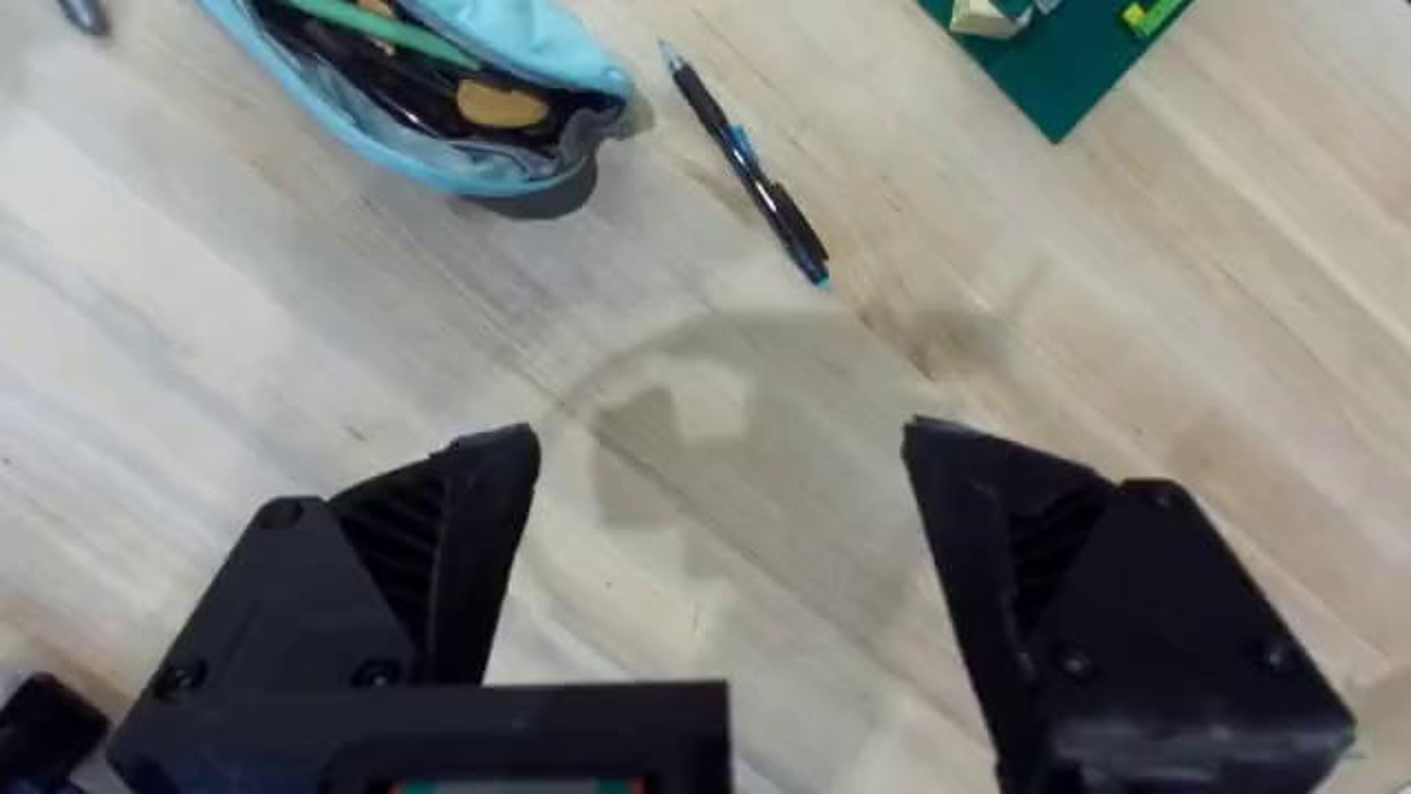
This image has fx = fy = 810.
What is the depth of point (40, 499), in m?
0.41
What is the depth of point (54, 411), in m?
0.41
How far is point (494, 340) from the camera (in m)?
0.41
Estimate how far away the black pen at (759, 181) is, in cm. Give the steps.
Real span ≈ 14.6 cm
Edge pixels: (663, 42), (828, 281)
Span in pixels = √((828 − 663)² + (281 − 42)²) = 290 px
Depth = focal length × real span ÷ span in pixels = 810 × 14.6 ÷ 290 = 40.8 cm
